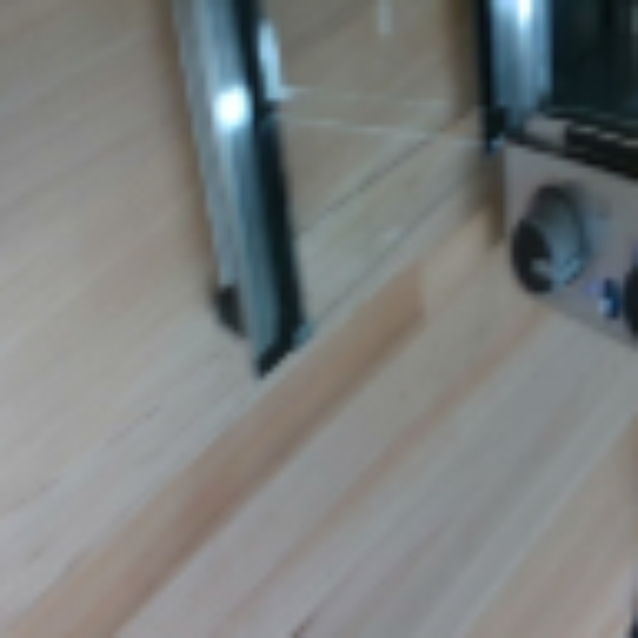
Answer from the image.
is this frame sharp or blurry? It's blurry, with soft edges and little fine detail.
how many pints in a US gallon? 8 pints
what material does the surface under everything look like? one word Wood
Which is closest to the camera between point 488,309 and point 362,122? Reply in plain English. Out of point 488,309 and point 362,122, closest to the camera is point 362,122.
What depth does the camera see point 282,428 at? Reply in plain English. The range from the camera to point 282,428 is 415 mm.
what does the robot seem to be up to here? It's hard to say from one frame, but it may be opening or closing the glass door of a small appliance.
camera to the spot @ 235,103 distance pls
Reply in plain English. The depth of the spot @ 235,103 is 318 mm.
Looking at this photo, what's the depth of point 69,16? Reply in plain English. Point 69,16 has a depth from the camera of 308 mm.
